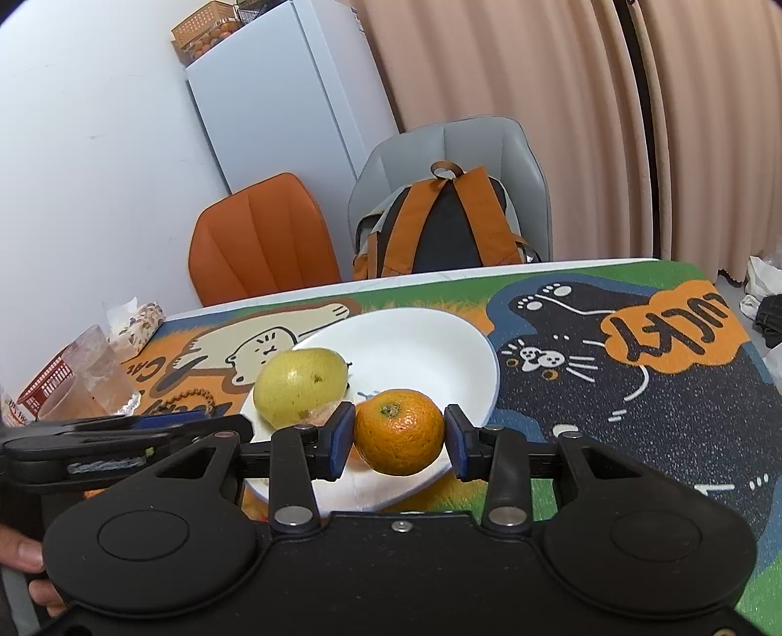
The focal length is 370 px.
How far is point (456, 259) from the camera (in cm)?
64.7
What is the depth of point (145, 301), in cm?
86.6
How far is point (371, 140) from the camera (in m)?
1.035
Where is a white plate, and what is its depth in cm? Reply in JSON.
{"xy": [433, 352], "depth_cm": 30.1}
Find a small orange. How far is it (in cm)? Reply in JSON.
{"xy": [400, 427], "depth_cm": 12.3}
